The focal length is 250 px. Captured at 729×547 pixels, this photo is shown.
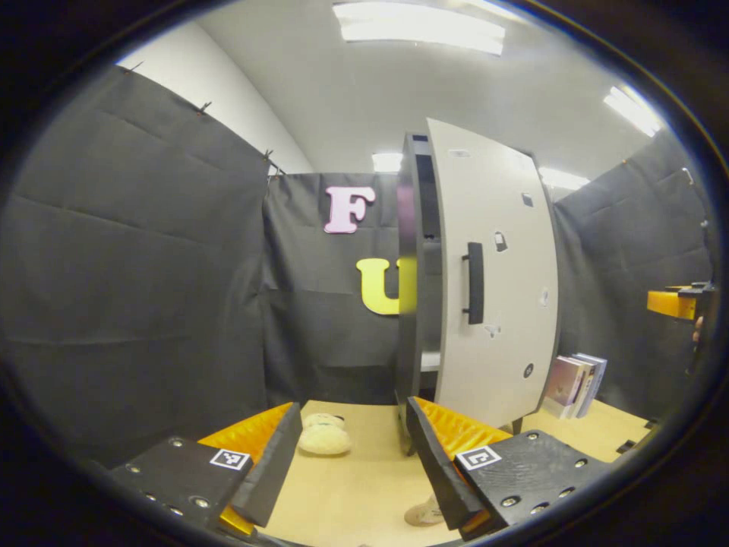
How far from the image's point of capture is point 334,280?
1.229m

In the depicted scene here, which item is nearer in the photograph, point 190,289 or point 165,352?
point 165,352

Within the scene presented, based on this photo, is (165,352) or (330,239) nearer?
(165,352)

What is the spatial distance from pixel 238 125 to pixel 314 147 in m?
1.646

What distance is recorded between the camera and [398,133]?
101.85 inches

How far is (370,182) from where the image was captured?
1.462 meters

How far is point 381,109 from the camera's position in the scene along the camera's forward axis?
215.3cm

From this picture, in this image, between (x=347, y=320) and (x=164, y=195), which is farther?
(x=347, y=320)

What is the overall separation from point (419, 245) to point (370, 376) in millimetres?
844

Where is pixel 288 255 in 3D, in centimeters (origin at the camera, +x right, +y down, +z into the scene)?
(-40.0, -10.7, 122.4)

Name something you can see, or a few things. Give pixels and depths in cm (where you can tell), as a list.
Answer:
- black handle (474, 282)
- cabinet (410, 289)
- cream plush toy (323, 438): 48.9 cm
- table (355, 486)
- pale shelf (430, 362): 49.8 cm

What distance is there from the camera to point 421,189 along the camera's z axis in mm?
549

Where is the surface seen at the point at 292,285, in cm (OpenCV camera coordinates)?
(-36.3, 6.8, 118.8)

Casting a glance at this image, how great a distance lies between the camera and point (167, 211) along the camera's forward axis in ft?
2.033

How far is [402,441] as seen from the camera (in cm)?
56.2

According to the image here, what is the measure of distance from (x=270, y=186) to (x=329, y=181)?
37.4 cm

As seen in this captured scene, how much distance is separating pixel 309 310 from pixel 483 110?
2.855 meters

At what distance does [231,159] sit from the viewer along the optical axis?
0.966 m
